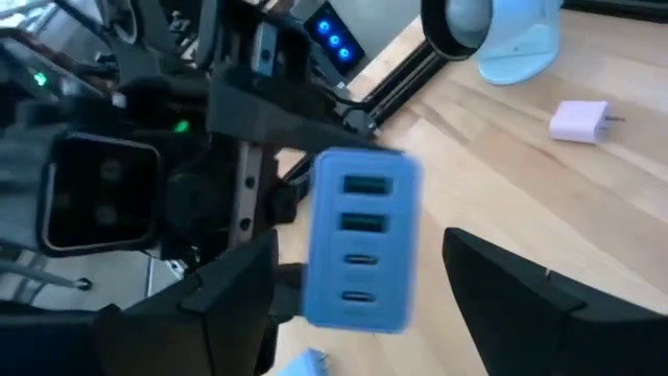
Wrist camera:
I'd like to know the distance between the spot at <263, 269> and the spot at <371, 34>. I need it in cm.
around 282.1 cm

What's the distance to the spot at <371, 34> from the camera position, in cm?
around 262.3 cm

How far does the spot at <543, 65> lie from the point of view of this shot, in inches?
around 17.5 in

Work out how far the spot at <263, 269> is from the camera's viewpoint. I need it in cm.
around 8.9 cm

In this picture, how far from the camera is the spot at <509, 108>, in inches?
around 17.7 in

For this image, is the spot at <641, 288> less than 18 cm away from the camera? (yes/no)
no

